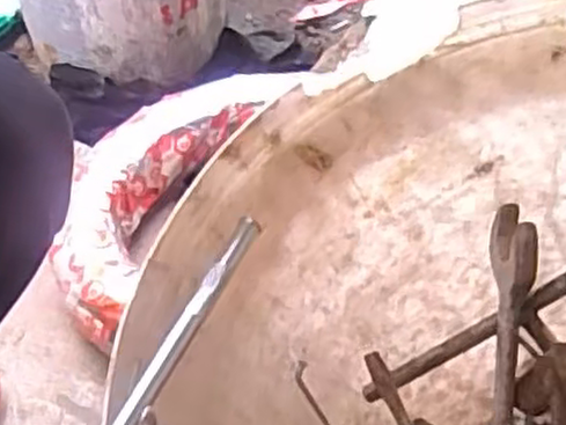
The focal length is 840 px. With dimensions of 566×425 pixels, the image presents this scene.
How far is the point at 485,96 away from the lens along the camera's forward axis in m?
0.351

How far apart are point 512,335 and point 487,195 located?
0.066 meters

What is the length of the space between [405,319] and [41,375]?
1.214ft

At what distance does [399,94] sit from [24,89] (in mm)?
166

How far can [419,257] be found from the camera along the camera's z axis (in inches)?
16.72

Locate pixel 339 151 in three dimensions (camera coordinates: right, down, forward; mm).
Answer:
(23, -26, 352)

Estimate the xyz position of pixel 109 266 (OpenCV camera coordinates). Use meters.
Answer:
(-0.142, 0.044, 0.677)

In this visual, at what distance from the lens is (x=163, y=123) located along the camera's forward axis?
0.812 meters

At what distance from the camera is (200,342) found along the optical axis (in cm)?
33.1

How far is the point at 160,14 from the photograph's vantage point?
0.976 meters

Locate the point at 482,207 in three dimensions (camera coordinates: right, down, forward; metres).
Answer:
(0.095, -0.002, 0.410)

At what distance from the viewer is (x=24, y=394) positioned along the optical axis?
2.246 ft

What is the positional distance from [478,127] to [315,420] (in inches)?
6.48

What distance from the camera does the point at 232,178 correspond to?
1.078 feet

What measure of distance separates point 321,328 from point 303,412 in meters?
0.041

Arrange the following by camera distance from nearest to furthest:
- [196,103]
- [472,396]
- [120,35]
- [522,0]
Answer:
[522,0], [472,396], [196,103], [120,35]

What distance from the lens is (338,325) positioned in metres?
0.423

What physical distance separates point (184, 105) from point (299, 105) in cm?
51.2

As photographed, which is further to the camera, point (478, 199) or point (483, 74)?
point (478, 199)

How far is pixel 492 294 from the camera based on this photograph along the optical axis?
1.551ft

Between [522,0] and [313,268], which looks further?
[313,268]

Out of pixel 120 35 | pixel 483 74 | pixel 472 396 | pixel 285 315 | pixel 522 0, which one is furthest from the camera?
pixel 120 35

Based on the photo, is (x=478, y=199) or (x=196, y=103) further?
(x=196, y=103)
